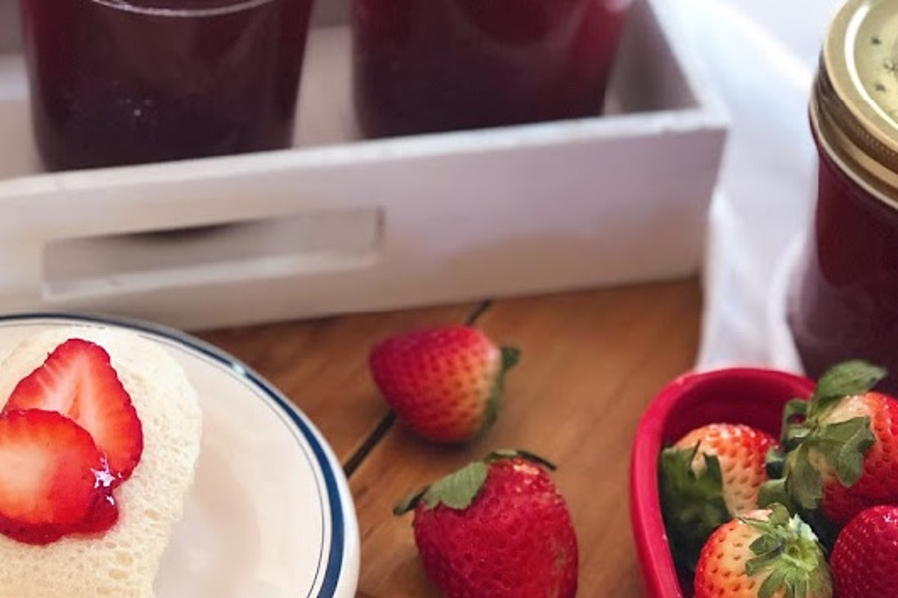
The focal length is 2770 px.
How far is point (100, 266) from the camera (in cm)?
75.7
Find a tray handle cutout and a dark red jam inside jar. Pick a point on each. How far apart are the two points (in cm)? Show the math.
Tray handle cutout: pixel (207, 254), depth ≈ 76.2 cm
Dark red jam inside jar: pixel (158, 66), depth ≈ 70.8 cm
Difference in the image plane ≈ 4.1 cm
Depth difference = 76.2 - 70.8 = 5.4 cm
Distance = √(difference in the image plane² + depth difference²) = √(4.1² + 5.4²) = 6.8 cm
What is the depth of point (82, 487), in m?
0.66
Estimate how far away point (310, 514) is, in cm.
70.1
